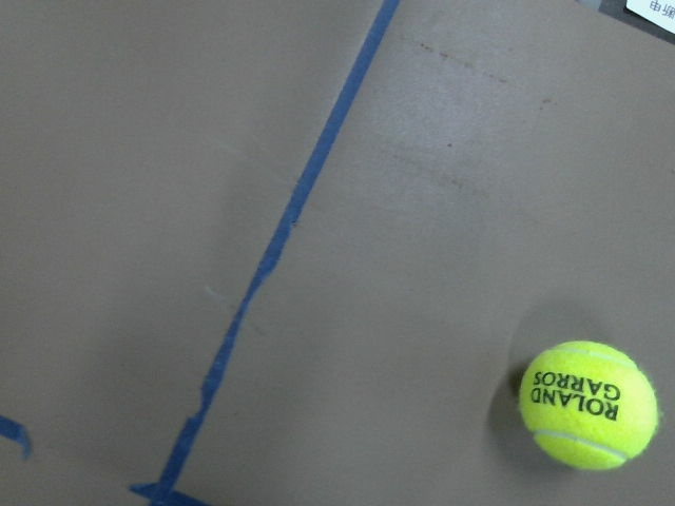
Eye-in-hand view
From the camera's point of view, which is nearer: point 512,414 or point 582,359? point 582,359
Tell me how far into the scene point 625,23 sits, measured from the camera. Give it in centimetres. Digits only. 34.6
quick q: point 47,407 under 60 centimeters from the cam? Return a boolean. True
How far does the camera sit from point 313,177? Give it in centimetres. Digits only. 31.5
